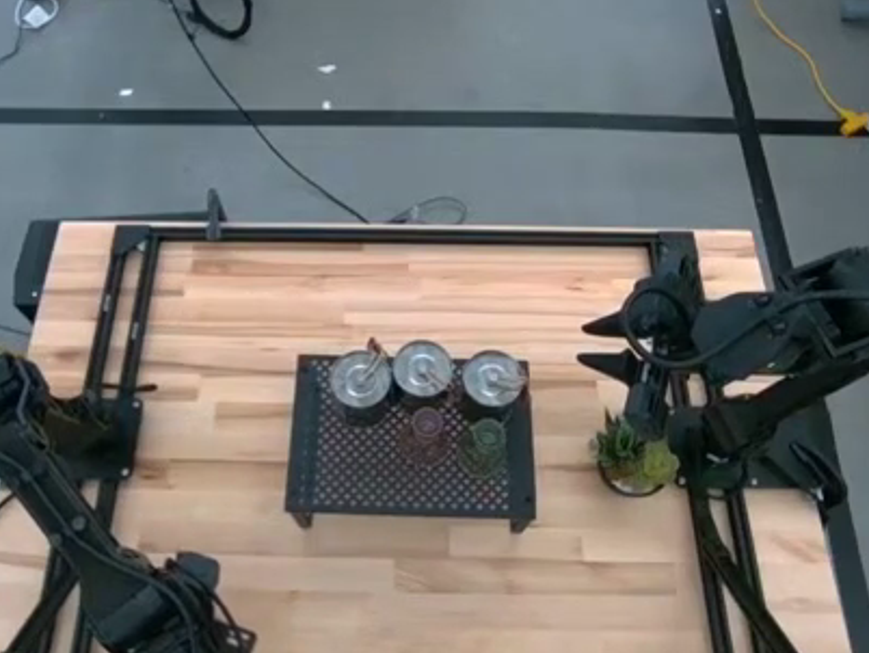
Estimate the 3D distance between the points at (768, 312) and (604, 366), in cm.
18.5
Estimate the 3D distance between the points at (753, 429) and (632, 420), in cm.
38.5
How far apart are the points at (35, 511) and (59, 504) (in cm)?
2.0
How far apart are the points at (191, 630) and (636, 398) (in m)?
0.46
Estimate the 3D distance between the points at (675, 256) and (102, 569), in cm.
59.8
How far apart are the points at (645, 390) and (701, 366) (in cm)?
5.6
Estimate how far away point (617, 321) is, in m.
0.68
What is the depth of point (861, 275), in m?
0.52
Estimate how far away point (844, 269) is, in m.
0.53
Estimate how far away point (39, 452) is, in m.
0.61
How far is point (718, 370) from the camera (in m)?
0.60
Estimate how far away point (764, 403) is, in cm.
86.2
